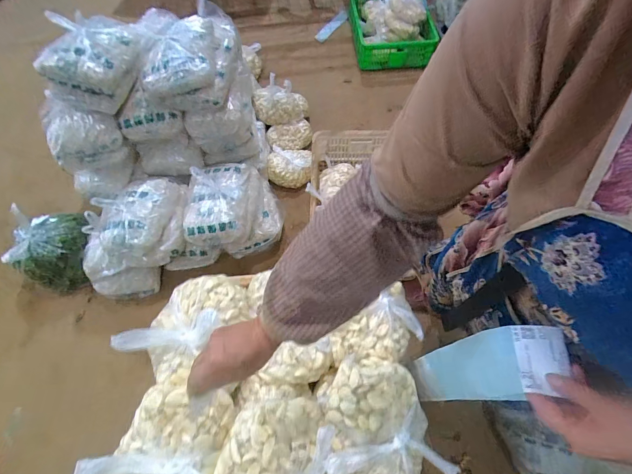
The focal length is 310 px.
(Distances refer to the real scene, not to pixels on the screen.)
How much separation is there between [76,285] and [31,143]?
67.7 cm

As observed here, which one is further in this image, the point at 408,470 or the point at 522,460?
the point at 522,460

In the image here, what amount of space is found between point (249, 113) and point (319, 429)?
3.312 feet

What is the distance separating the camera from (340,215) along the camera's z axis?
0.312 meters

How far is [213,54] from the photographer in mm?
942

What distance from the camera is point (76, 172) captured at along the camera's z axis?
101.6 centimetres

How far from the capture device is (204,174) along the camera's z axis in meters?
1.034

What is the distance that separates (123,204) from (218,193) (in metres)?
0.284

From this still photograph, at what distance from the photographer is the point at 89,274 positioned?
1091 mm

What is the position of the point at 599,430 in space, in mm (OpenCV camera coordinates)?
(249, 169, 276)

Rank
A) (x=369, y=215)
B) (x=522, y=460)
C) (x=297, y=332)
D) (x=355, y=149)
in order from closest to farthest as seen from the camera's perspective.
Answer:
(x=369, y=215)
(x=297, y=332)
(x=522, y=460)
(x=355, y=149)

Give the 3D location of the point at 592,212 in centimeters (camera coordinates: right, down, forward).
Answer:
(17.4, -1.6, 19.4)

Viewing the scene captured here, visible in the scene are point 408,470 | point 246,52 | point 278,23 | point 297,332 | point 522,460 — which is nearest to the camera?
point 297,332

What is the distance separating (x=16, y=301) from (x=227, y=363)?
116.0 cm

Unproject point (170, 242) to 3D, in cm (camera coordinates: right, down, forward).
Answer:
(-46.0, 1.6, 100.1)

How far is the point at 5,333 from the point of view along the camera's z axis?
104.5cm

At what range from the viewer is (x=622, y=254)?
0.197 metres

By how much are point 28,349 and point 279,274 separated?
115.3 centimetres

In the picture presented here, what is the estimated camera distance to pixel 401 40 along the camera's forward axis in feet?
4.900

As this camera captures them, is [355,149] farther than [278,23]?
No

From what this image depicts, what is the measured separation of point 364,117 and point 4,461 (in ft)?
5.991

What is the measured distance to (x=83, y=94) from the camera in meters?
0.901

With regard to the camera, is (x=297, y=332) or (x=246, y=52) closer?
(x=297, y=332)
